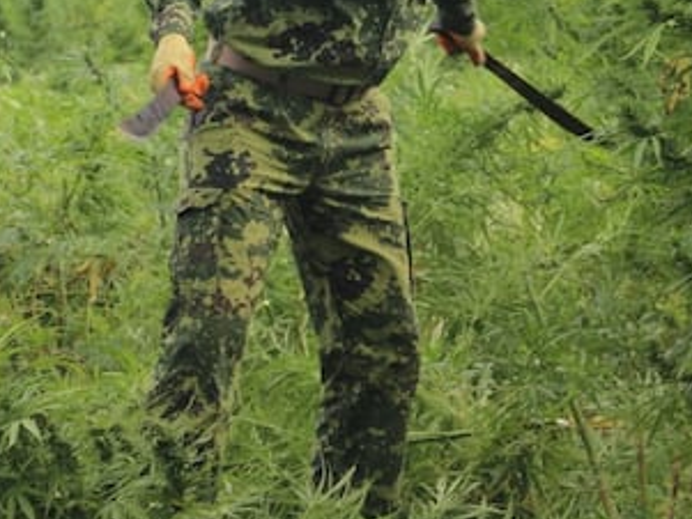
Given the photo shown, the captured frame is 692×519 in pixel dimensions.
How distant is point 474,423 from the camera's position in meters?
4.65

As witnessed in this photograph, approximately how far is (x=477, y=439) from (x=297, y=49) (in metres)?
1.10

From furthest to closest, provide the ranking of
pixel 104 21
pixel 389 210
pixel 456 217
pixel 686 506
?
pixel 104 21
pixel 456 217
pixel 389 210
pixel 686 506

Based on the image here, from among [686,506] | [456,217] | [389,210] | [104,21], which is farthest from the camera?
[104,21]

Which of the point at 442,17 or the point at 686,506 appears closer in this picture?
the point at 686,506

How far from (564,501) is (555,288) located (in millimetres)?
534

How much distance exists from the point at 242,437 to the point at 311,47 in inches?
42.2

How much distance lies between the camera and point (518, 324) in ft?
14.8

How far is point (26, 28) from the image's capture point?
27.6m

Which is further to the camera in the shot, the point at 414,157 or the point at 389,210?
the point at 414,157

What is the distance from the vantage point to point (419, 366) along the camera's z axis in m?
4.49

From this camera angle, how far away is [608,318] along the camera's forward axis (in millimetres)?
3740

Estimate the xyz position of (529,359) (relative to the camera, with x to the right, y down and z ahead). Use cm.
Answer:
(45, 24, 447)

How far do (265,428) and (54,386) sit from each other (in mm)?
599

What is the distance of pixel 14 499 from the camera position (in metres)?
3.93

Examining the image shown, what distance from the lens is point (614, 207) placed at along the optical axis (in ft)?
14.5

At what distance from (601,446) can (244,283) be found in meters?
0.93

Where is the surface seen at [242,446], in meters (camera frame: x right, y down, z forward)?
(-0.25, 0.46, 4.60)

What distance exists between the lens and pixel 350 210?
4.34m

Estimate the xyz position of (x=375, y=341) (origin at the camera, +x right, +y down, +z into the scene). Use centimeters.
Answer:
(7, 19, 440)

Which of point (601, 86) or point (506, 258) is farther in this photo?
point (506, 258)

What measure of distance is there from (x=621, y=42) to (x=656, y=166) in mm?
437

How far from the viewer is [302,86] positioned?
13.9ft
